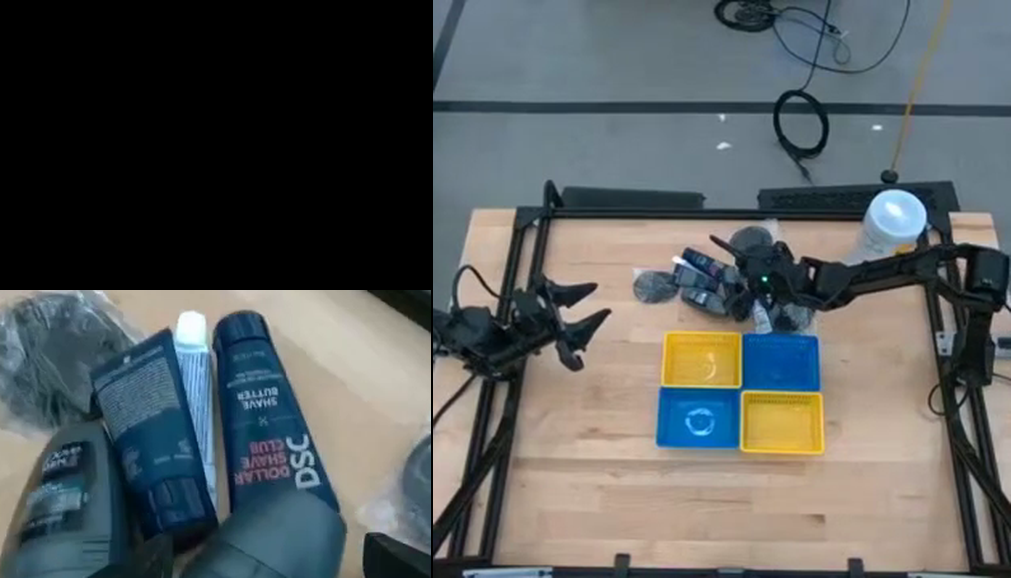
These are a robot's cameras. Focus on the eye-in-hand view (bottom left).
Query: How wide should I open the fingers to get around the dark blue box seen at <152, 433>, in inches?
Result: About 1.3 inches, judging by the image.
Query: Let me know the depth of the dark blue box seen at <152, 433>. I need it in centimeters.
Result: Around 16.3 centimeters.
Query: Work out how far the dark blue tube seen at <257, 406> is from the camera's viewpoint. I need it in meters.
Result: The depth is 0.183 meters.
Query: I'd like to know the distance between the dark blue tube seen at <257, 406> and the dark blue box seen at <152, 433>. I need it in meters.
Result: I'd say 0.049 meters.
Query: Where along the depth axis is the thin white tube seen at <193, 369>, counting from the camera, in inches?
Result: About 7.6 inches from the camera.
